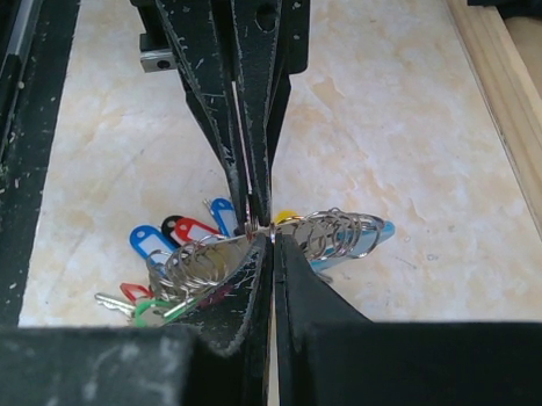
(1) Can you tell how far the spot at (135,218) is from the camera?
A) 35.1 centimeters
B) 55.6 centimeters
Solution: A) 35.1 centimeters
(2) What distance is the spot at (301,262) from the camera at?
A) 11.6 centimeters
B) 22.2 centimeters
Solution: A) 11.6 centimeters
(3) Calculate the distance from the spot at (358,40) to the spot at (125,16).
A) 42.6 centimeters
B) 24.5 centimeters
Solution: B) 24.5 centimeters
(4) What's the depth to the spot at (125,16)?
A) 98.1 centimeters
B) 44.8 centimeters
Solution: B) 44.8 centimeters
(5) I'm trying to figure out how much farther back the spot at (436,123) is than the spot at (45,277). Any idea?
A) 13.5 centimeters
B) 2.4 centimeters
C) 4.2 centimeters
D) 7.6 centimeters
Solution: A) 13.5 centimeters
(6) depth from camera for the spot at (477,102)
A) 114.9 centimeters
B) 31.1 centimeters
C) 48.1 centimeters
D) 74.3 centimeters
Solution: C) 48.1 centimeters
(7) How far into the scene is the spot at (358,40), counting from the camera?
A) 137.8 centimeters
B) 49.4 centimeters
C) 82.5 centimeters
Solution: B) 49.4 centimeters
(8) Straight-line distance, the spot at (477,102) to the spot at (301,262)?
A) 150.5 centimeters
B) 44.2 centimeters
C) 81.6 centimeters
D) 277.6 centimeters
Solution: B) 44.2 centimeters
